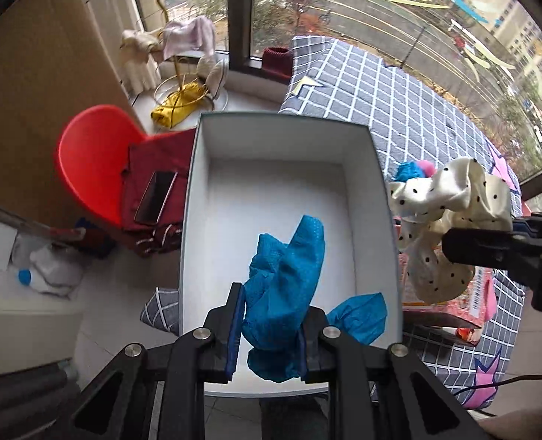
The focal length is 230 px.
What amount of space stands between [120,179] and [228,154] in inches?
16.32

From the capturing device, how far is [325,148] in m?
0.302

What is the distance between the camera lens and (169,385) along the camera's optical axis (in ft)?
0.159

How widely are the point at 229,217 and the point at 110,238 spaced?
2.338 feet

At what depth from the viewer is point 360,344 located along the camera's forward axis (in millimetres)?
68

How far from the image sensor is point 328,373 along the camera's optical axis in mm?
62

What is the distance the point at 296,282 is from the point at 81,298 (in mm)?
1074

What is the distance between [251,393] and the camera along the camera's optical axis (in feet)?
0.508

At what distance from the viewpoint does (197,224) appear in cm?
24.3

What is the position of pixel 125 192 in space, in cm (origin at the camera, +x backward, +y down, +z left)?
(-52.7, -7.9, 39.1)

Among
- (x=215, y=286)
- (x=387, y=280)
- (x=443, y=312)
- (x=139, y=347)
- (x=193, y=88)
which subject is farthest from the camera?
(x=193, y=88)

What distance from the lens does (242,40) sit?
2.587 ft

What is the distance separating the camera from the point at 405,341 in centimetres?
26.7

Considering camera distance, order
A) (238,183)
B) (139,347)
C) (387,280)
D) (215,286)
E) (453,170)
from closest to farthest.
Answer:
1. (139,347)
2. (453,170)
3. (387,280)
4. (215,286)
5. (238,183)

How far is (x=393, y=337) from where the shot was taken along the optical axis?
0.598 feet

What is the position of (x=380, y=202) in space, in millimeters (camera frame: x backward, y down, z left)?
(-234, -20, -121)

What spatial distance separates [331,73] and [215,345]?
0.523 metres

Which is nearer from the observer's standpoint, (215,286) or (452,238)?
(452,238)

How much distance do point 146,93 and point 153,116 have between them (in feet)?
1.003

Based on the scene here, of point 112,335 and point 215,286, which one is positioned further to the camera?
point 112,335

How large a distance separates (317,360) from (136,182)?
2.072 ft

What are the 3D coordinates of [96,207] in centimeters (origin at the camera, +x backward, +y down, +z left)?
(-40.7, -3.4, 39.3)

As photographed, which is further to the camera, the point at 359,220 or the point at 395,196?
the point at 359,220
